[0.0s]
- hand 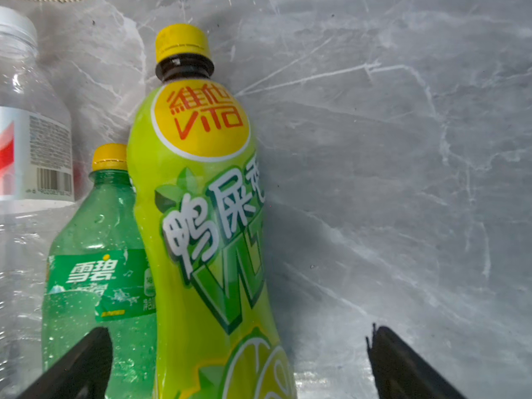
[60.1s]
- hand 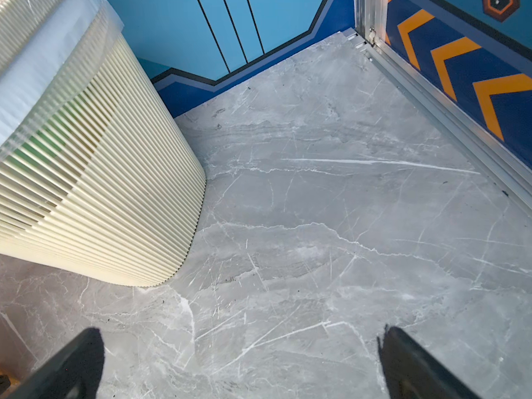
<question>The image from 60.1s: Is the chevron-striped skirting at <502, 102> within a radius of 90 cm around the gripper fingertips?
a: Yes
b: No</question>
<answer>a: Yes</answer>
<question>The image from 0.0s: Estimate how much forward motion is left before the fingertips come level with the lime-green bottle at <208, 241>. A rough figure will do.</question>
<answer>3 cm</answer>
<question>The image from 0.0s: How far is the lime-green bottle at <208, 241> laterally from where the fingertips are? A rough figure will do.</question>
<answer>Left 1 cm</answer>
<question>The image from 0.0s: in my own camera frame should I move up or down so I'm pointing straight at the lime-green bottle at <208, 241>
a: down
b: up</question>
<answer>b: up</answer>
